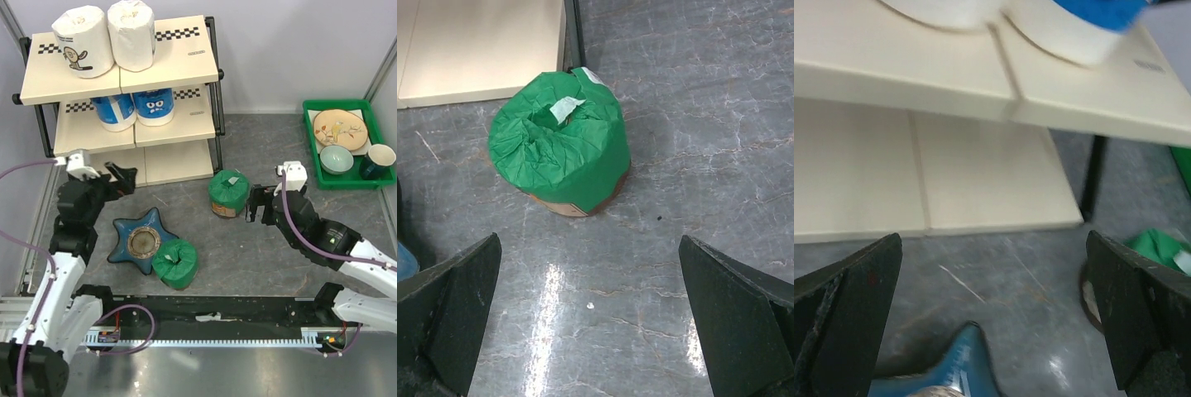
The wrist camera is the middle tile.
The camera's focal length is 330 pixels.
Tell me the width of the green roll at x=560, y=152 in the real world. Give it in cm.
13.7 centimeters
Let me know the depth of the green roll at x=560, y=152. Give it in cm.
25.9 centimeters
